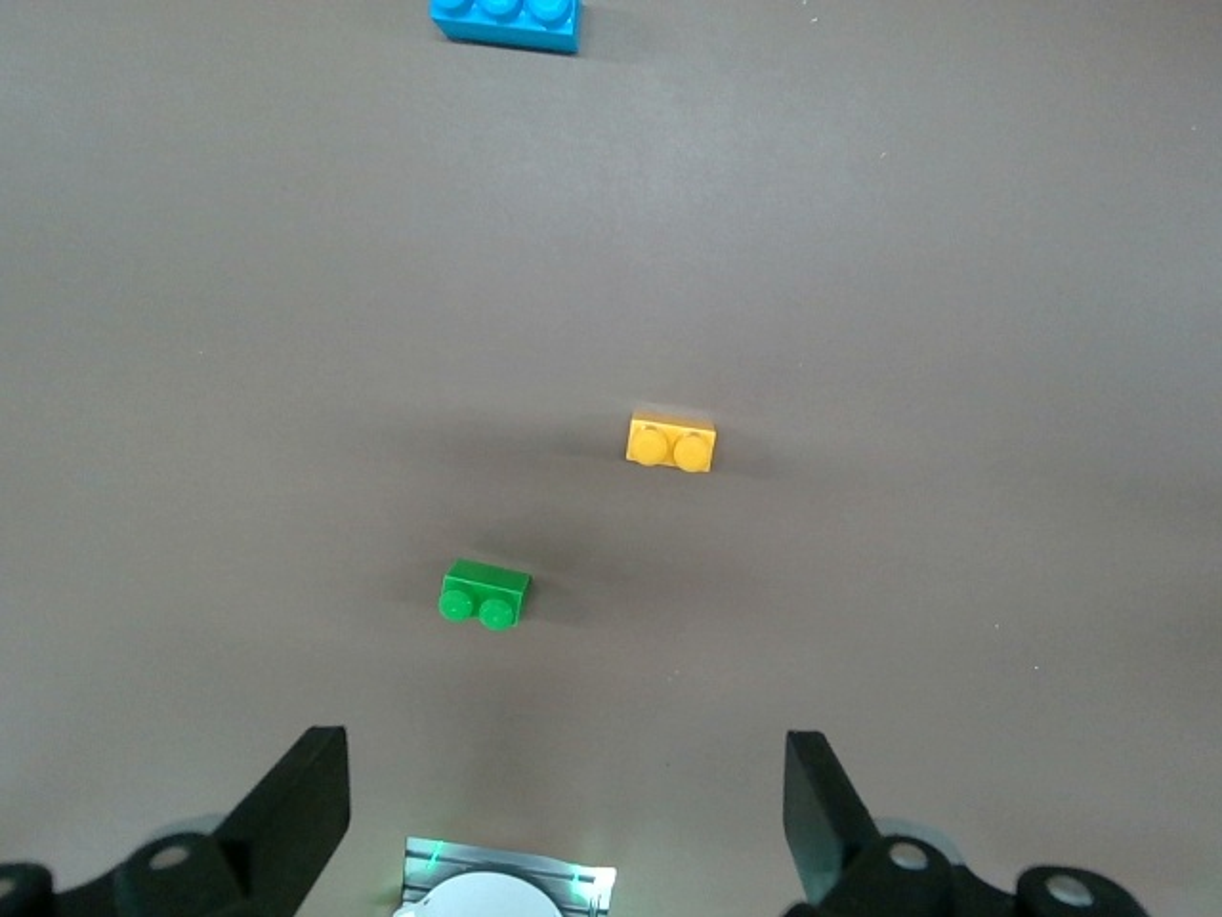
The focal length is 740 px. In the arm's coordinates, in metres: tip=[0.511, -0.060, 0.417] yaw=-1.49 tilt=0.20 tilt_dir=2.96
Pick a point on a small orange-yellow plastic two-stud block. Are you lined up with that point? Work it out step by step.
Small orange-yellow plastic two-stud block: pixel (659, 440)
Spot straight below the gripper: (630, 394)
Error right in the image: about 0.022 m
Error up in the image: about -0.027 m
Image right, in the arm's axes = (cos(yaw), sin(yaw)) = (cos(-1.49), sin(-1.49)) = (0.081, -0.997)
Image up, in the arm's axes = (-sin(yaw), cos(yaw)) = (0.997, 0.081)
Move = error right * image right + error up * image up = 0.022 * (0.081, -0.997) + (-0.027) * (0.997, 0.081) = (-0.025, -0.024) m
New position = tip + move = (0.511, -0.060) + (-0.025, -0.024) = (0.486, -0.084) m
Distance to move = sqrt((-0.025)^2 + (-0.024)^2) = 0.035 m
Lined up (within 0.02 m)? 0.035 >= 0.02, so no
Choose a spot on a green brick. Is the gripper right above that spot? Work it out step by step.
Green brick: pixel (478, 591)
Spot straight below the gripper: (630, 394)
Error right in the image: about -0.121 m
Error up in the image: about -0.149 m
Image right, in the arm's axes = (cos(yaw), sin(yaw)) = (cos(-1.49), sin(-1.49)) = (0.081, -0.997)
Image up, in the arm's axes = (-sin(yaw), cos(yaw)) = (0.997, 0.081)
Move = error right * image right + error up * image up = -0.121 * (0.081, -0.997) + (-0.149) * (0.997, 0.081) = (-0.158, 0.109) m
New position = tip + move = (0.511, -0.060) + (-0.158, 0.109) = (0.353, 0.049) m
Distance to move = sqrt((-0.158)^2 + 0.109^2) = 0.192 m
Lined up (within 0.02 m)? 0.192 >= 0.02, so no
